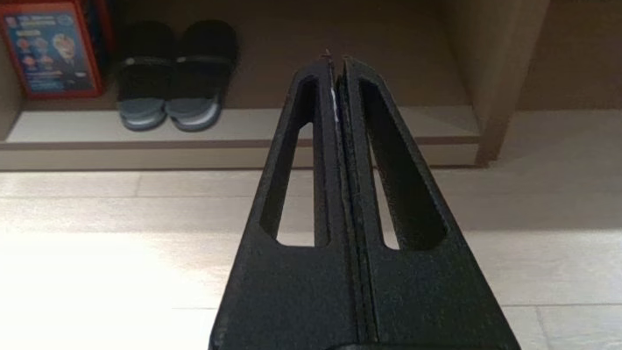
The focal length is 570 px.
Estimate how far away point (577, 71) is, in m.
1.142
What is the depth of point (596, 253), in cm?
84.4
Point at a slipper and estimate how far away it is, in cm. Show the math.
Pixel: (208, 44)
Edges: (174, 70), (229, 81)
Span in the image = sqrt((229 - 174)^2 + (81 - 70)^2) = 56 px
True span: about 9.9 cm
Depth = focal length * true span / span in the image = 570 * 9.9 / 56 = 100.8 cm
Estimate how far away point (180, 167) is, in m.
0.970
